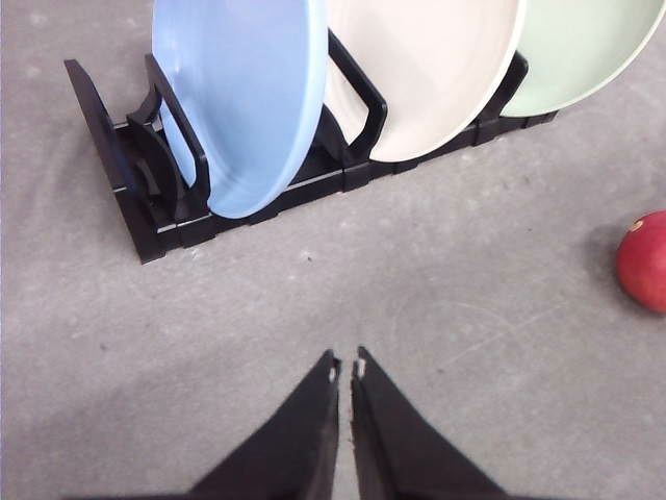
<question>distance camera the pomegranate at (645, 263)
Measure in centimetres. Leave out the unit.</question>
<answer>34.4</answer>
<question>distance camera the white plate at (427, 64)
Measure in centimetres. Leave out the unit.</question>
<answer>35.9</answer>
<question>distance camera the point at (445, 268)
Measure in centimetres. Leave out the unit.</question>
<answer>36.8</answer>
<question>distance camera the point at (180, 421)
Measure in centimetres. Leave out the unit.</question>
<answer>28.4</answer>
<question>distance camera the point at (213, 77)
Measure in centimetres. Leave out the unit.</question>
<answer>35.1</answer>
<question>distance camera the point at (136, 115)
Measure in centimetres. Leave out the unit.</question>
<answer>36.1</answer>
